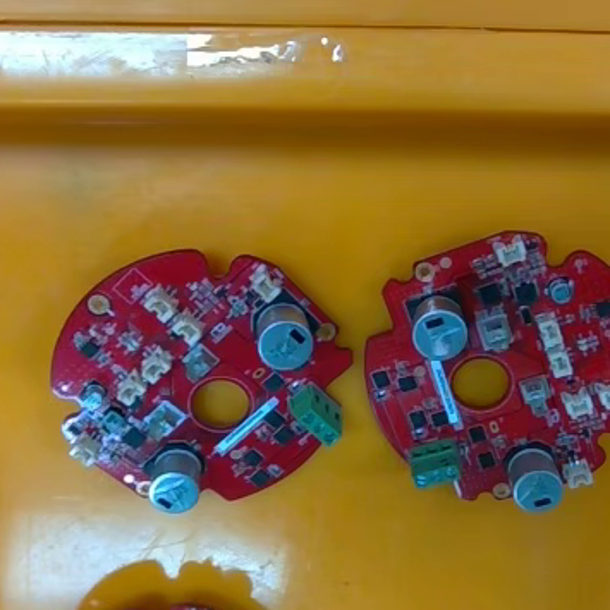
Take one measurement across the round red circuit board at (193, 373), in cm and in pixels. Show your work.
Real span ≈ 8.7 cm
Edge pixels: (52, 365), (328, 382)
Span in pixels = sqrt((328 - 52)^2 + (382 - 365)^2) = 277 px
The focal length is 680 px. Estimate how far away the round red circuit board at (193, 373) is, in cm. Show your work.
Depth = focal length * real span / span in pixels = 680 * 8.7 / 277 = 21.4 cm
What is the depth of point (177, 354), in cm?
21.1
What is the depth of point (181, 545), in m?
0.251
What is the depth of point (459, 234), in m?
0.212
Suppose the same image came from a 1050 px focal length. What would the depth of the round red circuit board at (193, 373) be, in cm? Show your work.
Depth = focal length * real span / span in pixels = 1050 * 8.7 / 277 = 33.0 cm
